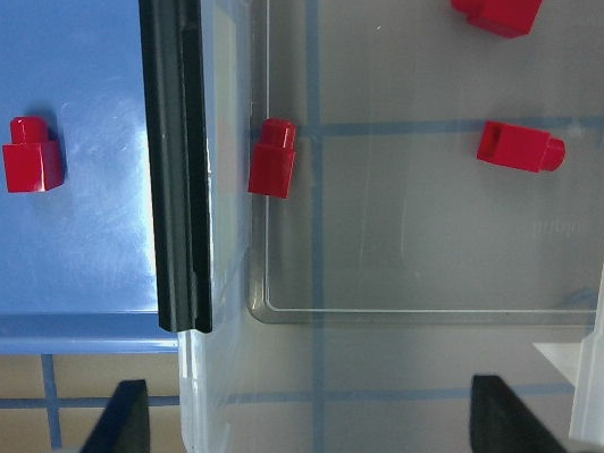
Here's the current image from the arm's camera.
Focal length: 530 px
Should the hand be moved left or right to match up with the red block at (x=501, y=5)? right
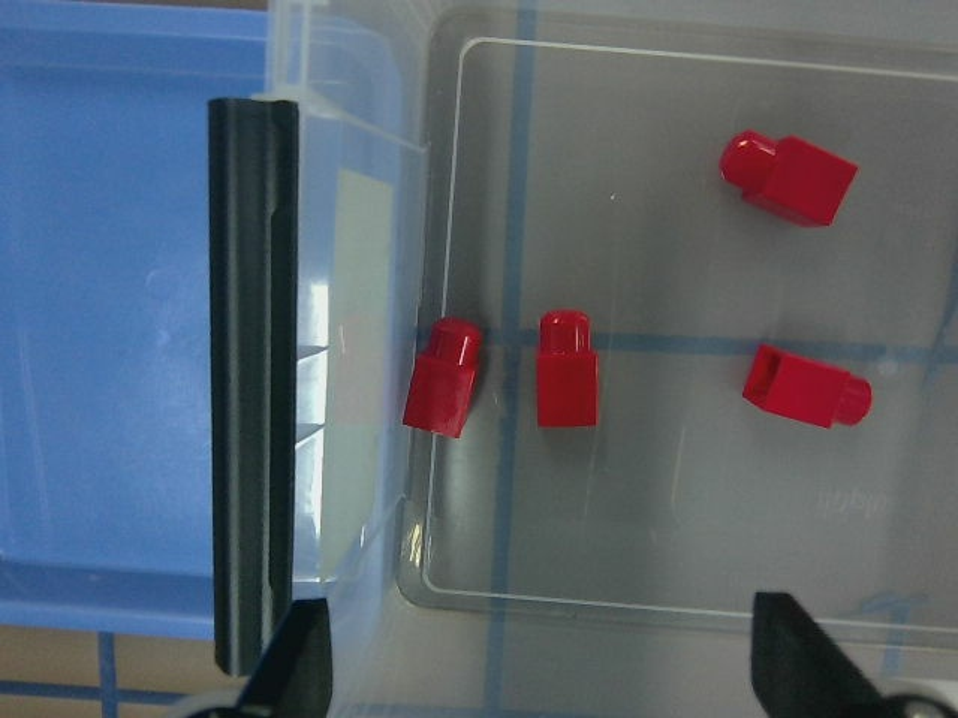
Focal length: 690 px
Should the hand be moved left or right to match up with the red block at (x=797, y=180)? right
